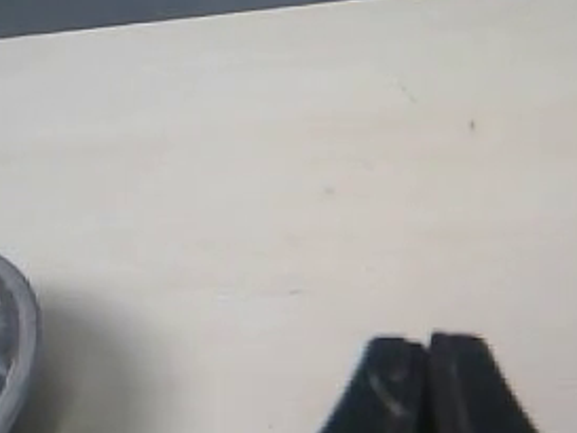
Question: which one is more distant the surface at (575, 115) or the surface at (447, 353)
Answer: The surface at (575, 115).

Question: which one is more distant the surface at (497, 134) or the surface at (561, 326)
Answer: The surface at (497, 134).

Question: which one is more distant the surface at (9, 70) or the surface at (296, 199)
Answer: The surface at (9, 70).

Question: Is the surface at (493, 288) more distant from the camera than 20 centimetres? True or false?
Answer: true

Question: Give the 3D distance separating the surface at (497, 134) and the surface at (447, 353). I need it in cm.
Answer: Around 31.6 centimetres.

